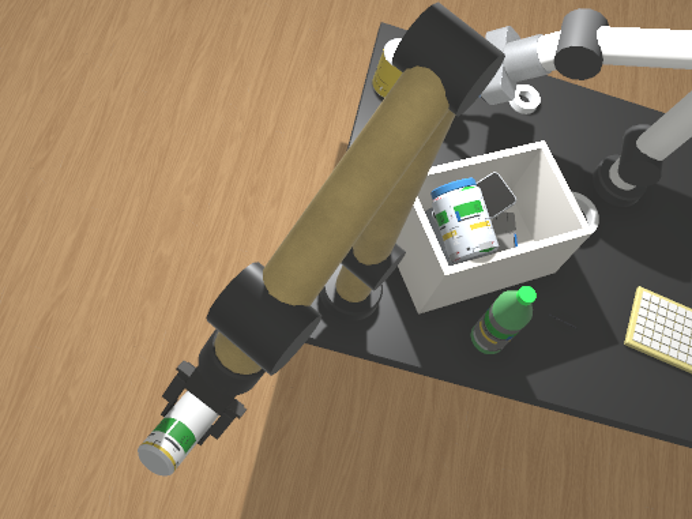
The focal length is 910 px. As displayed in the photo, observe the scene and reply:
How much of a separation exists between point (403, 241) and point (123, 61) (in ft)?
4.082

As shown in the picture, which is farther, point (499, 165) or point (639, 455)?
point (639, 455)

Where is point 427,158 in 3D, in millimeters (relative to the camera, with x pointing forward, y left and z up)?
(1125, -101, 125)

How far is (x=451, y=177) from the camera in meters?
1.633

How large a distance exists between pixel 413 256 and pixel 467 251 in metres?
0.123

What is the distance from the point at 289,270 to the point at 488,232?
65.8 centimetres

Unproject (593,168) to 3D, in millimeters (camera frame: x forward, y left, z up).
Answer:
(1880, -518, 192)

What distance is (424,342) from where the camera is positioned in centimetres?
163.1

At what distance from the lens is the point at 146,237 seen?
2303 millimetres

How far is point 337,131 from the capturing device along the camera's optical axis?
2.555 meters

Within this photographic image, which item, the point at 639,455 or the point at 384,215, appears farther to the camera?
the point at 639,455

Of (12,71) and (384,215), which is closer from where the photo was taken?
(384,215)

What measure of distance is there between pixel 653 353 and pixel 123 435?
3.838ft

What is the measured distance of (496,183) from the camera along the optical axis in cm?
163.0

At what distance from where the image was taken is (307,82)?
8.559 ft

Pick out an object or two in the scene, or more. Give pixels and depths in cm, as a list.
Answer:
- can [176,435]: 114.2 cm
- bottle [503,320]: 152.3 cm

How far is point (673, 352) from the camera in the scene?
1.703 metres

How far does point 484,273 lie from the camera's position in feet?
5.167
